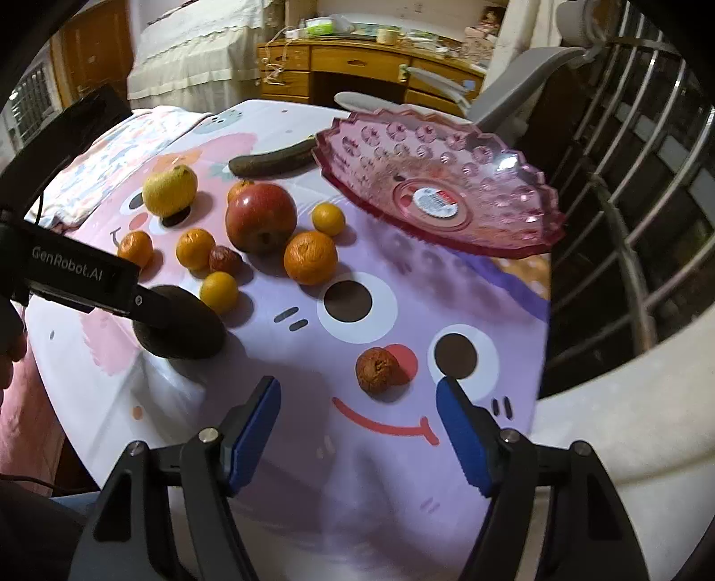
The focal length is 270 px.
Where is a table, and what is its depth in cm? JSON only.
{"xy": [402, 484], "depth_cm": 16.2}
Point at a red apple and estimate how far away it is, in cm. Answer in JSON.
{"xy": [260, 219], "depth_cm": 20.0}
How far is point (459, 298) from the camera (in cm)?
24.0
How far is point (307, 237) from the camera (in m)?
0.210
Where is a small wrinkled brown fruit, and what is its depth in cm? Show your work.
Pixel: (378, 370)
Endpoints: (366, 350), (386, 389)
Size in the image = √((386 - 366)² + (389 - 350)²) = 44 px
True size ≈ 3.0 cm
Distance from the camera = focal length × true size / size in the image = 270 × 3.0 / 44 = 18.4 cm
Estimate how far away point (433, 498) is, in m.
0.157
